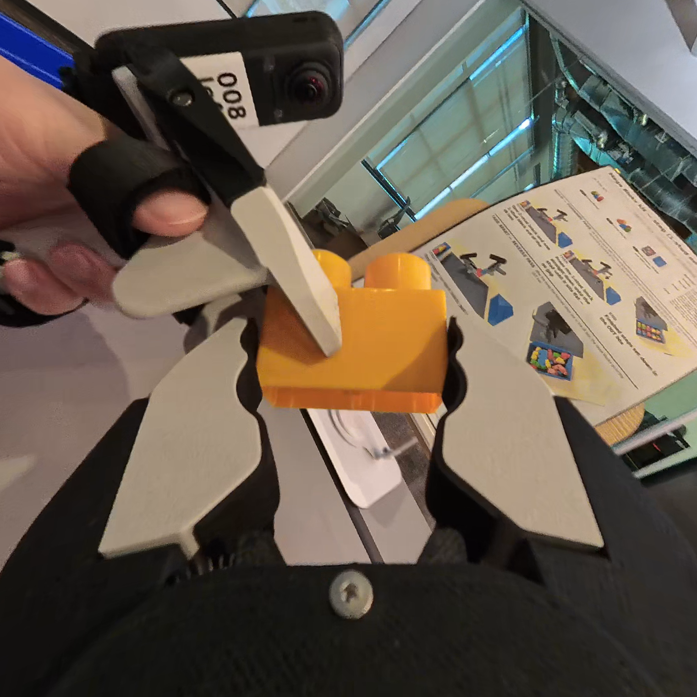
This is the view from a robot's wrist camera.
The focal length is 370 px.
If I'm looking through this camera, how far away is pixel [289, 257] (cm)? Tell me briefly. Maybe 11 centimeters.
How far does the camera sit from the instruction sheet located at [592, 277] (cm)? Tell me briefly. I'd estimate 43 centimeters.
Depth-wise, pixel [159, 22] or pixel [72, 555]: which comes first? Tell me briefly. Pixel [72, 555].
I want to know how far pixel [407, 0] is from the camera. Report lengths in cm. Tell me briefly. It's about 275 centimeters away.
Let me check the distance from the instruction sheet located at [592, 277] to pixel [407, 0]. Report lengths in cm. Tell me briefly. Roughly 350 centimeters in a straight line.
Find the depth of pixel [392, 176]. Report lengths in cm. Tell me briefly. About 454 centimeters from the camera.
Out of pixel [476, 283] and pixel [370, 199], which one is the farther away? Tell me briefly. The farther one is pixel [370, 199].
